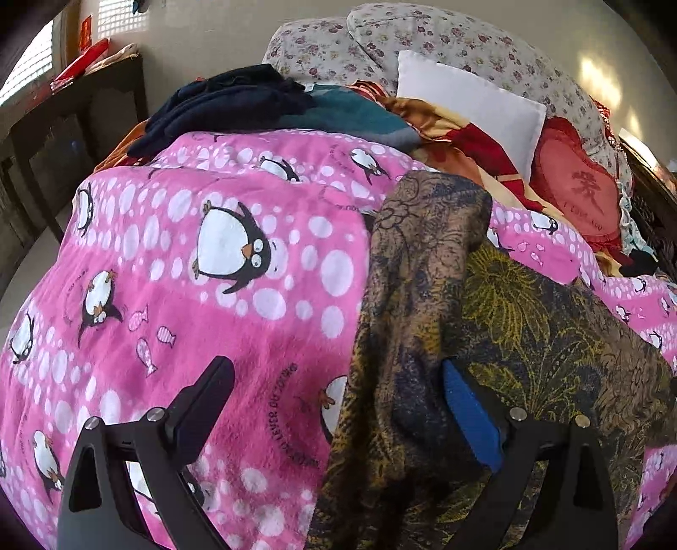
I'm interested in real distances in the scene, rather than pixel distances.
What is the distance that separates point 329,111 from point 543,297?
0.406m

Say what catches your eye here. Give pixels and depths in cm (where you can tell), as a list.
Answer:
- white pillow [473, 101]: 42.0 cm
- pink penguin blanket [203, 270]: 13.5 cm
- dark wooden table [71, 110]

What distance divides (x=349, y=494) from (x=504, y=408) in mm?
66

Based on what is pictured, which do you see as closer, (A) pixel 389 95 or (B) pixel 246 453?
(B) pixel 246 453

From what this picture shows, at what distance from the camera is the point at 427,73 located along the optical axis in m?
0.435

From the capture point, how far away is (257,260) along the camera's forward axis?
133 millimetres

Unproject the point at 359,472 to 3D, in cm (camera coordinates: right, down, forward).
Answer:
(0.9, 7.4, 8.2)

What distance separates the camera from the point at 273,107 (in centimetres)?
28.3

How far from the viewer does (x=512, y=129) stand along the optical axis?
1.389 feet

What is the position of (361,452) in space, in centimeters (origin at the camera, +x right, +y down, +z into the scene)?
(1.0, 6.6, 8.6)

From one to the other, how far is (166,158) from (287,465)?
1.065 ft

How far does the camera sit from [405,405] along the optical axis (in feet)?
0.306

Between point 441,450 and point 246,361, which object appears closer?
point 441,450

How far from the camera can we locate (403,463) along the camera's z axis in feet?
0.269

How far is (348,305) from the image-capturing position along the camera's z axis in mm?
127

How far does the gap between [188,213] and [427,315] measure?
0.476ft

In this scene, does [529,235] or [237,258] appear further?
[529,235]

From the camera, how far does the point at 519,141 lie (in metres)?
0.435
